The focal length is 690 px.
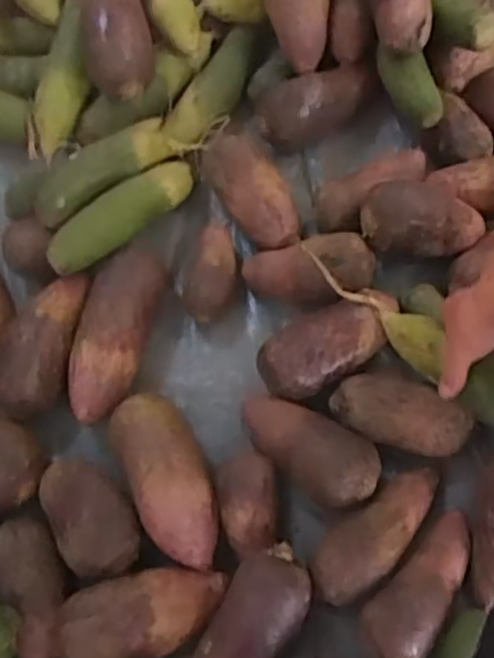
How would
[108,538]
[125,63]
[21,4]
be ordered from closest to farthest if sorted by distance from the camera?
[108,538]
[125,63]
[21,4]

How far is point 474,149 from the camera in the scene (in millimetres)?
762

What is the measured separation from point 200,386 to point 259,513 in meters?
0.16

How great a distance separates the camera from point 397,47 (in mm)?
729

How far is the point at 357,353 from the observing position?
662mm

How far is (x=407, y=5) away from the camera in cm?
70.2

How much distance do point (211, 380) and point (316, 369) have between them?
129 millimetres

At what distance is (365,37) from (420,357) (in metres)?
0.40

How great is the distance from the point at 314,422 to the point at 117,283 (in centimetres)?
25.1

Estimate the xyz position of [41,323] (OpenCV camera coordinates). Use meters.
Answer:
(-0.199, -0.004, 0.694)

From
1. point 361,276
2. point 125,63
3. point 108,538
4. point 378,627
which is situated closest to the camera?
point 378,627

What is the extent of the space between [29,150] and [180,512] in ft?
1.57

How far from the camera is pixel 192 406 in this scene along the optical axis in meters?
0.72

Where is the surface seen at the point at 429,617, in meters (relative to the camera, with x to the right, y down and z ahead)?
(0.151, 0.239, 0.548)

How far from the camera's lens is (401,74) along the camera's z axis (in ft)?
2.43

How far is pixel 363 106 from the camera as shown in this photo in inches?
32.45

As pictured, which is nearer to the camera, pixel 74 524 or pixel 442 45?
pixel 74 524

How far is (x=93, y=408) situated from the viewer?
2.239ft

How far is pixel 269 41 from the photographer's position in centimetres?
90.0

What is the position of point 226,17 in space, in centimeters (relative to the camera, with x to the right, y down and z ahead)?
(-2.2, -38.3, 86.8)

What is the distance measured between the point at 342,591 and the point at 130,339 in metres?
0.32

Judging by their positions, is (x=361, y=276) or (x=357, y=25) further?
(x=357, y=25)

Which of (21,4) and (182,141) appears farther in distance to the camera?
(21,4)
